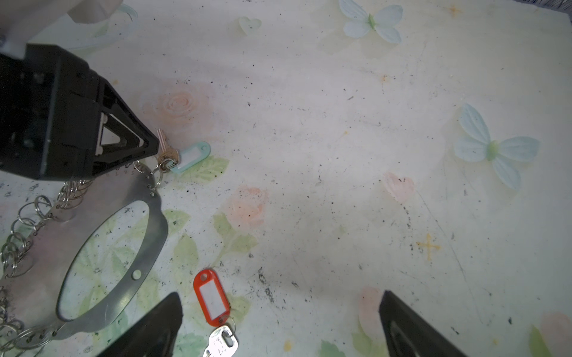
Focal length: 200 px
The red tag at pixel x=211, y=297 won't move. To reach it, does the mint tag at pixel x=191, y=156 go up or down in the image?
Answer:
down
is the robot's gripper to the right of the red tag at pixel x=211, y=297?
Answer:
yes
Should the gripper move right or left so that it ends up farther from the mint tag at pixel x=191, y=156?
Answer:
right
